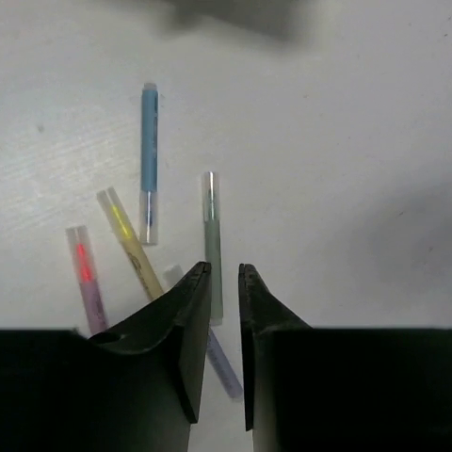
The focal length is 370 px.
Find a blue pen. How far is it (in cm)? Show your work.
Location: (149, 91)
Edge pixels: (148, 83), (148, 244)
Span in the image = 244 − 83 = 161 px
Real span ≈ 12.1 cm
Distance from the camera = focal length × real span / span in the image = 370 × 12.1 / 161 = 27.8 cm
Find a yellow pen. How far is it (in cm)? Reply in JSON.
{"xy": [109, 201], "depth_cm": 26.3}
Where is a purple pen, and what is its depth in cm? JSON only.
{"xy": [78, 239], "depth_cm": 25.5}
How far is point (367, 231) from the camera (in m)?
0.351
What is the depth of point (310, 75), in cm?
33.4
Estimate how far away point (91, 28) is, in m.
0.267
